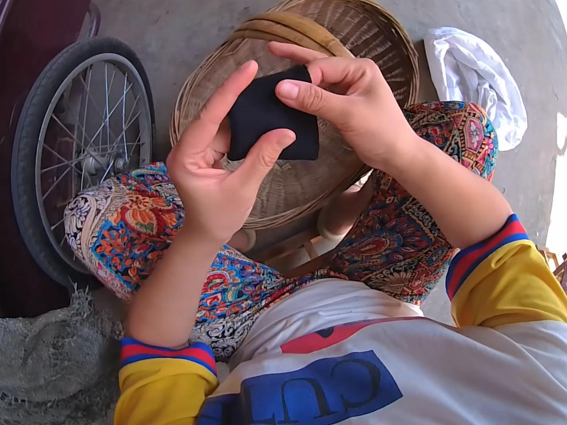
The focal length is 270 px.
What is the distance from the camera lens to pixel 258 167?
0.18 metres

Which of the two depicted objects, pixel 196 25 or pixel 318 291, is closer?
pixel 318 291

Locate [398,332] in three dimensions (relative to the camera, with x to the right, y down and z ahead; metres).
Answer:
(0.115, 0.125, 0.241)

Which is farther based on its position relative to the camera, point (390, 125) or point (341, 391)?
point (341, 391)

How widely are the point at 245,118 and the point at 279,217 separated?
321 mm

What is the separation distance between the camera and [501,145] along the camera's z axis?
61.2cm

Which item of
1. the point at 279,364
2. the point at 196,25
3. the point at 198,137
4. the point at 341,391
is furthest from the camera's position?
the point at 196,25

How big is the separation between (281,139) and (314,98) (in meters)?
0.04

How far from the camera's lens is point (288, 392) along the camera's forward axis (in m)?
0.21

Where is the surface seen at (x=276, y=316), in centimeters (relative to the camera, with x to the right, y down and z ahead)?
(-1.0, 14.9, 36.7)

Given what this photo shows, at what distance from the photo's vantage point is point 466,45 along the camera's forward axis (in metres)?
0.52

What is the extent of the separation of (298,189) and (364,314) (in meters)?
0.34

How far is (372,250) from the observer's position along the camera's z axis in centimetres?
38.5

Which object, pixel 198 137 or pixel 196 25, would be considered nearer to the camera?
pixel 198 137

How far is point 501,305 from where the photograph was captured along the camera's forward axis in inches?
7.26

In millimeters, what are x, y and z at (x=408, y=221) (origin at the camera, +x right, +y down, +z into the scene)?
(166, 14, 334)

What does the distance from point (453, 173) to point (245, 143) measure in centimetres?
17.8

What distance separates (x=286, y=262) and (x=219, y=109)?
61.6cm

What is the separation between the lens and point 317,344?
28.5 centimetres

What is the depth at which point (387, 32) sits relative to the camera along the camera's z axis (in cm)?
45.6

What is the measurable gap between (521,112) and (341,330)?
2.954ft

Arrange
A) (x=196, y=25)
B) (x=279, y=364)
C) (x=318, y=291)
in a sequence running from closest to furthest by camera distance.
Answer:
(x=279, y=364) < (x=318, y=291) < (x=196, y=25)

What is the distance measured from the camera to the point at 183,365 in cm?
23.9
